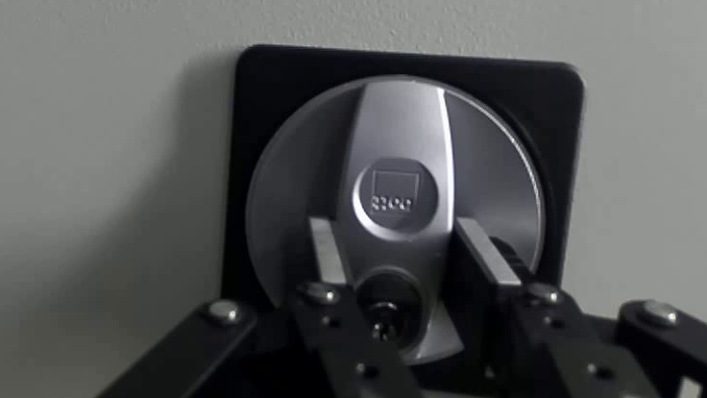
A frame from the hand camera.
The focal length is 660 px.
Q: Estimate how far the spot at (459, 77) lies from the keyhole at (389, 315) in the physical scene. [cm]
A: About 6.9 cm.
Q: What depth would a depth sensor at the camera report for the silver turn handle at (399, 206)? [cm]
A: About 17.4 cm.
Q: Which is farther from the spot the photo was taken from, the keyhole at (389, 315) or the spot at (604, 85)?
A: The spot at (604, 85).
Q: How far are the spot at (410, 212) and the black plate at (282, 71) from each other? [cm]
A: About 5.4 cm.
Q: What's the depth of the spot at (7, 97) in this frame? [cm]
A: About 19.5 cm.
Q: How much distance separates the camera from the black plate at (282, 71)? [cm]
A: About 18.5 cm.
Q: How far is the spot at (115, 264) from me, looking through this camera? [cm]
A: About 20.3 cm.
